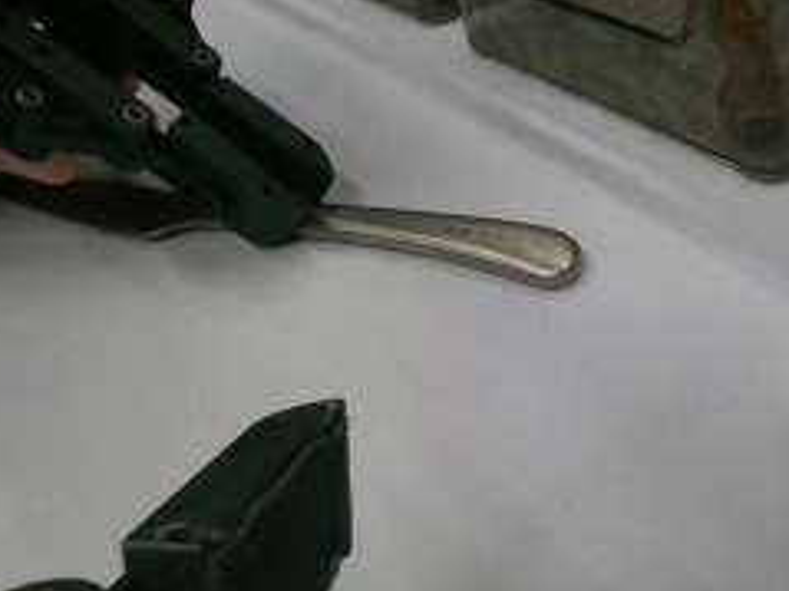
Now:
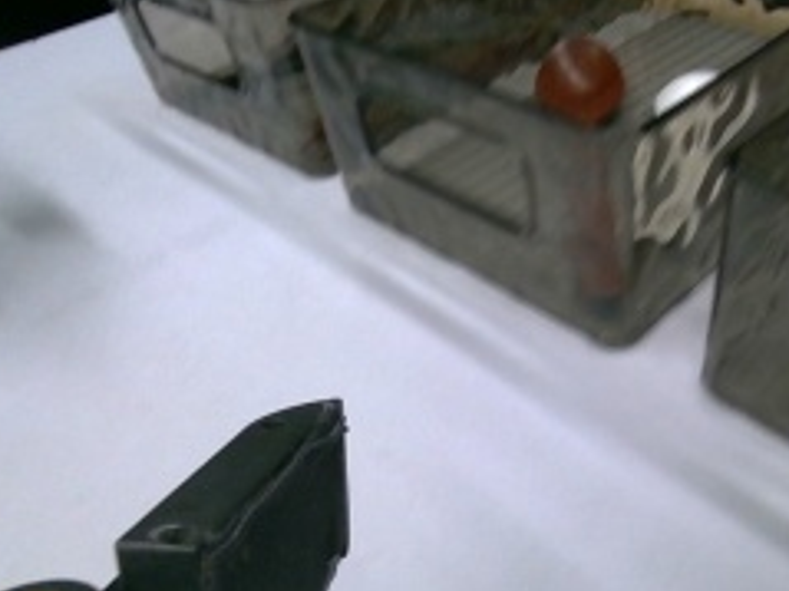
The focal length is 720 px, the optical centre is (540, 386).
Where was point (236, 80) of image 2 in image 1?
out of view
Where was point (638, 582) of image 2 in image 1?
out of view
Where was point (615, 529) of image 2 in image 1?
[780, 363]
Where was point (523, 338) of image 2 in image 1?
[664, 173]
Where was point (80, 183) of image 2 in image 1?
hidden
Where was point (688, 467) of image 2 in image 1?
out of view
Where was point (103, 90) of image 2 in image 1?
out of view
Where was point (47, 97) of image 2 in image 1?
out of view
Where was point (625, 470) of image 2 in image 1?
out of view
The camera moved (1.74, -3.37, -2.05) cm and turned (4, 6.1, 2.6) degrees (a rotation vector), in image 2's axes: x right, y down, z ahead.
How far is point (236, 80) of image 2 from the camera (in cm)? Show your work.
Match in image 1: out of view, so can't triangulate
Estimated depth ≈ 32.4 cm
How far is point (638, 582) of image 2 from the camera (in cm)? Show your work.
Match in image 1: out of view, so can't triangulate
Estimated depth ≈ 17.9 cm
